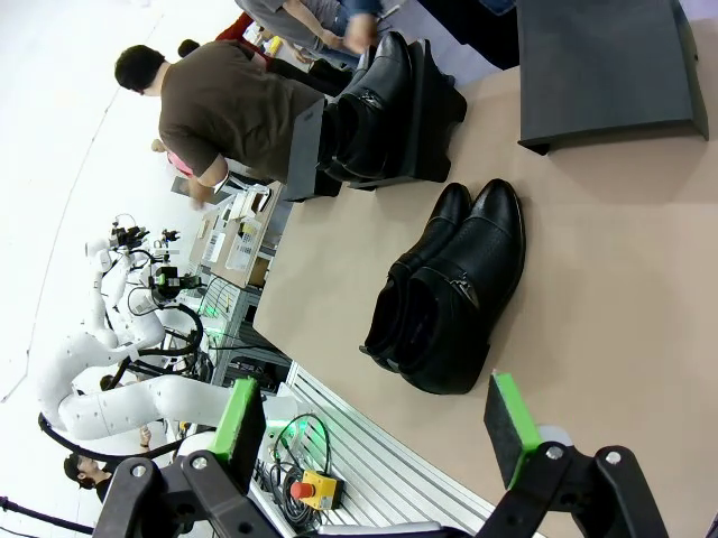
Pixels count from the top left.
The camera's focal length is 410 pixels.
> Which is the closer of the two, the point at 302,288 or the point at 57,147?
the point at 302,288
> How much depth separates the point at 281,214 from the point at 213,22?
2.247 m
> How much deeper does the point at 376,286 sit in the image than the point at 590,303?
0.340 m
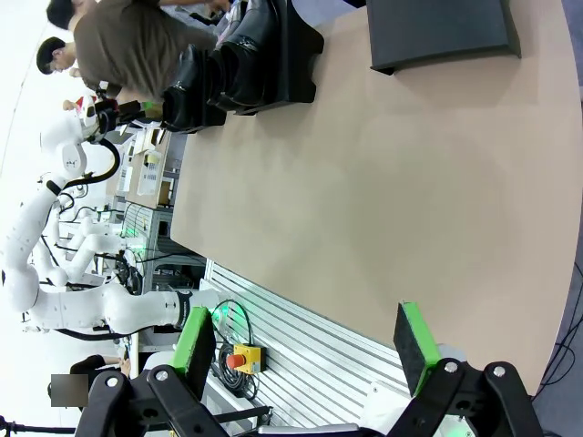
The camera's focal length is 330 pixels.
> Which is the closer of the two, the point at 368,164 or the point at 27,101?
the point at 368,164
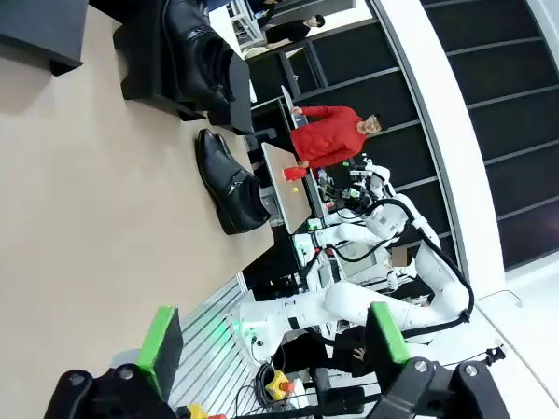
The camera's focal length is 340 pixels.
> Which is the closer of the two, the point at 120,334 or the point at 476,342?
the point at 120,334
